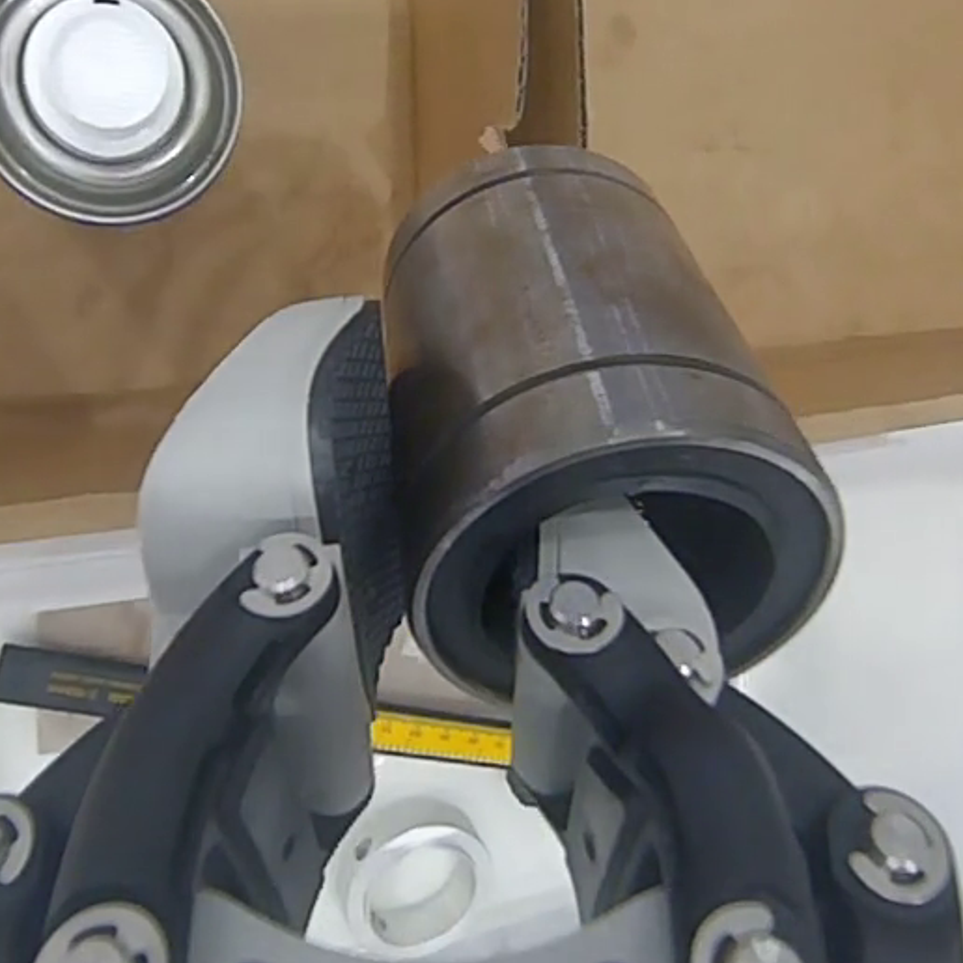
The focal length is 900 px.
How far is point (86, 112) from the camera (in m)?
0.13
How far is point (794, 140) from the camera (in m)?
0.30
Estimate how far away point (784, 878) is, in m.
0.07
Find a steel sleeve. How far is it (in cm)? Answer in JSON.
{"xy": [588, 400], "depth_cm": 10.4}
